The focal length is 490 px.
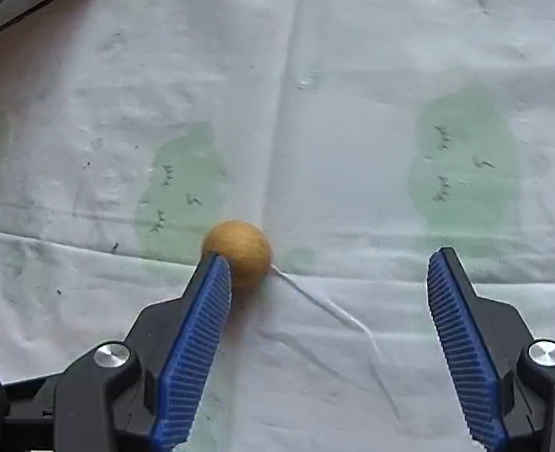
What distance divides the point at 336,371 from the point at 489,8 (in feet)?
0.575

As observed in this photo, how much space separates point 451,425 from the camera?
160 mm

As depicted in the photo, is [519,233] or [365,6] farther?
[365,6]

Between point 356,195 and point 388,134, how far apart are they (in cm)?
3.0

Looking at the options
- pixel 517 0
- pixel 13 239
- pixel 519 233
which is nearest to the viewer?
pixel 519 233

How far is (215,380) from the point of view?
7.53 inches

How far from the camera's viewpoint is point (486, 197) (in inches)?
6.99

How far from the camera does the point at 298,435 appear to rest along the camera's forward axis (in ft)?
0.578

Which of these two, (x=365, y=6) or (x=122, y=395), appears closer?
(x=122, y=395)

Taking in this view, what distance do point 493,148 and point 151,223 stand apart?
0.153 metres

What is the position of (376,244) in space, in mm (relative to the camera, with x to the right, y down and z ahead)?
(38, 8, 186)

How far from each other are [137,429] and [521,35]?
212 millimetres

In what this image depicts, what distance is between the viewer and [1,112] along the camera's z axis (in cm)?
27.6

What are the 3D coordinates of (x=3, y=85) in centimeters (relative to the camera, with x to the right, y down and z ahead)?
(-19.0, -8.6, 28.4)

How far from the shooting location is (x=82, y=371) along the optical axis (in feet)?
0.262

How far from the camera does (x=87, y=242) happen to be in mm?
227

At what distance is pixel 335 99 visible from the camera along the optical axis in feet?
0.679

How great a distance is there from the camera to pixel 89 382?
77mm

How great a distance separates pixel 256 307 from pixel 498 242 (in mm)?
98

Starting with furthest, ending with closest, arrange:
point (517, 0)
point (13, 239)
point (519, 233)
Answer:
point (13, 239)
point (517, 0)
point (519, 233)

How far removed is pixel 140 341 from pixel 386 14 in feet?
0.617

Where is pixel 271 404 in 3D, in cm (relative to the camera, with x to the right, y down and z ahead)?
(-0.4, 7.0, 18.2)

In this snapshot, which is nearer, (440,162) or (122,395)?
(122,395)
